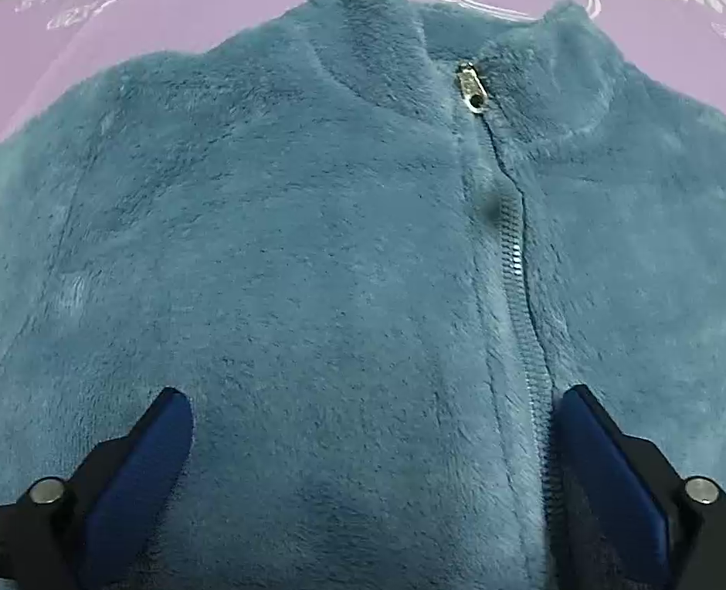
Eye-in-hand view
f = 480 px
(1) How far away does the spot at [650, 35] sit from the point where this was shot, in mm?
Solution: From the viewpoint of this photo, the spot at [650, 35] is 255 mm away.
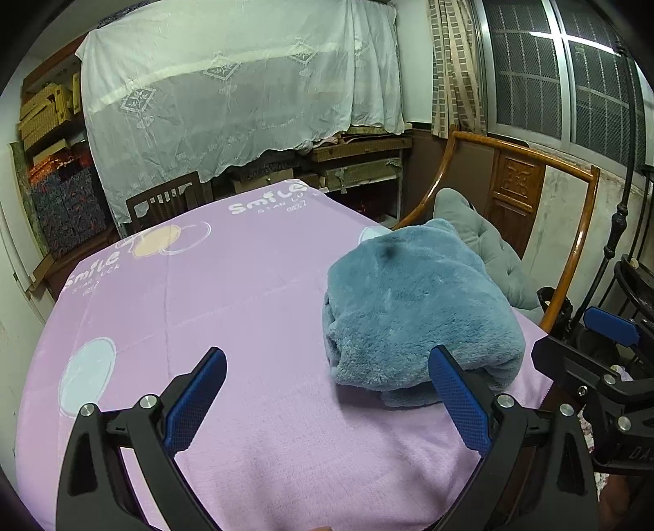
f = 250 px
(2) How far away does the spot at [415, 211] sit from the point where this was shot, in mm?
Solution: From the viewpoint of this photo, the spot at [415, 211] is 764 mm away.
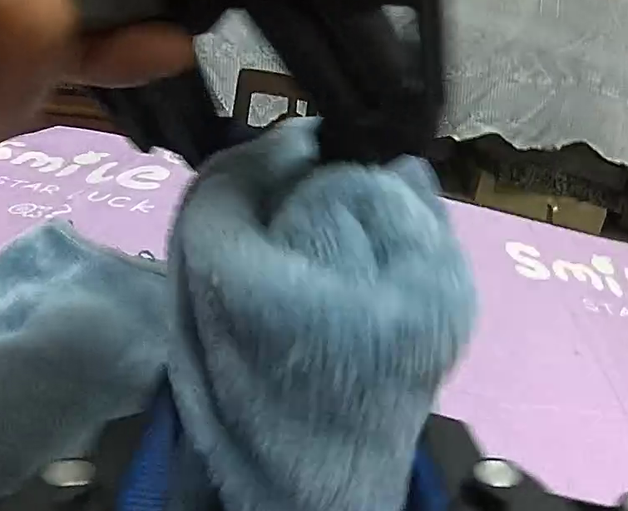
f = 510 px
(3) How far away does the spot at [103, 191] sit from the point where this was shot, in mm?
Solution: From the viewpoint of this photo, the spot at [103, 191] is 473 mm away.
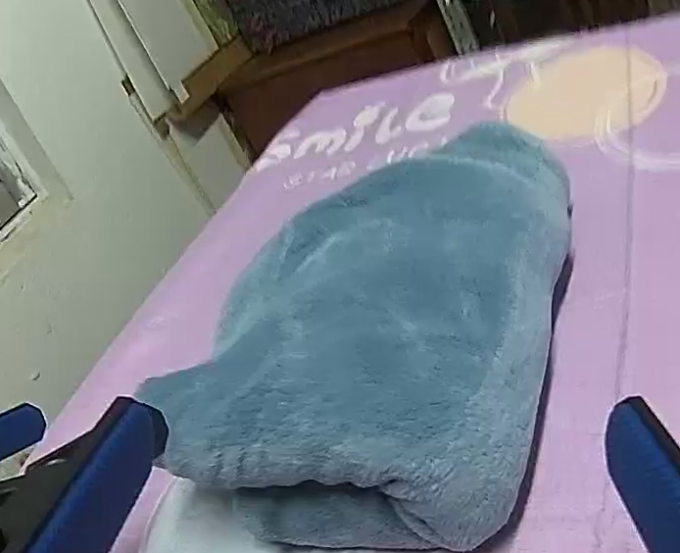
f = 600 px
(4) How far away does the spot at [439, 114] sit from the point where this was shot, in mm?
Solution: From the viewpoint of this photo, the spot at [439, 114] is 583 mm away.
